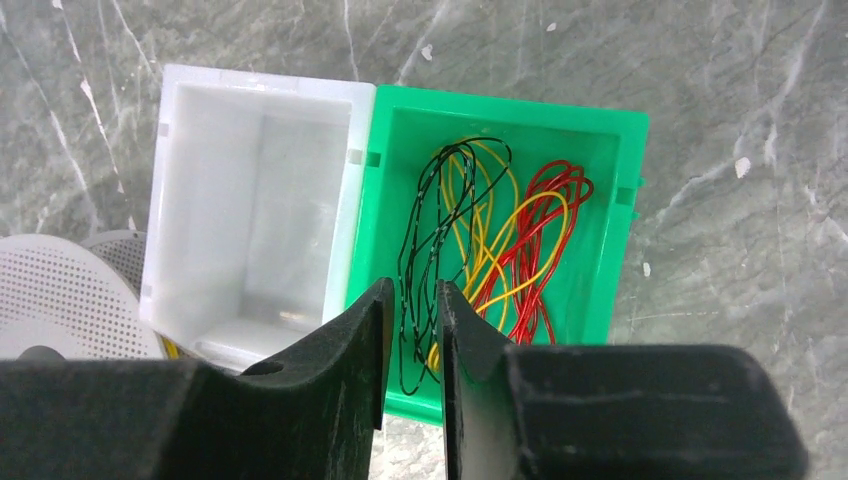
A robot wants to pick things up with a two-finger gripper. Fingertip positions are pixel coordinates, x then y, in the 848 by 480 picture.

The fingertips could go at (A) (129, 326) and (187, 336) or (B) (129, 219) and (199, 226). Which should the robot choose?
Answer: B

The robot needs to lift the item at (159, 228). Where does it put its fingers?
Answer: [[132, 226], [192, 245]]

